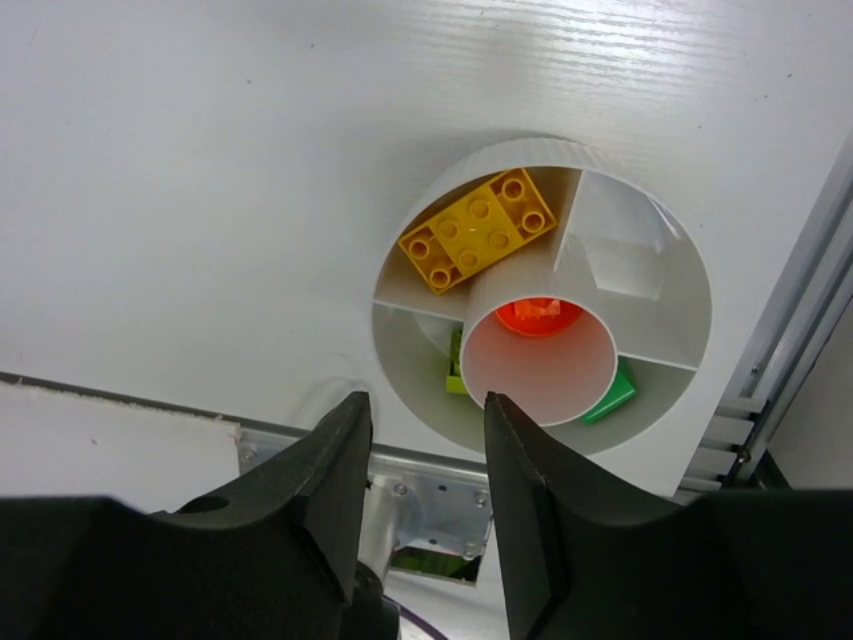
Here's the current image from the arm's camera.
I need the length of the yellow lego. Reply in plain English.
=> Maybe 6.3 centimeters.
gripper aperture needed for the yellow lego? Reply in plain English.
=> Maybe 3.2 centimeters.
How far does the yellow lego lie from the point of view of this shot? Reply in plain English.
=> The yellow lego sits about 22.7 centimeters away.
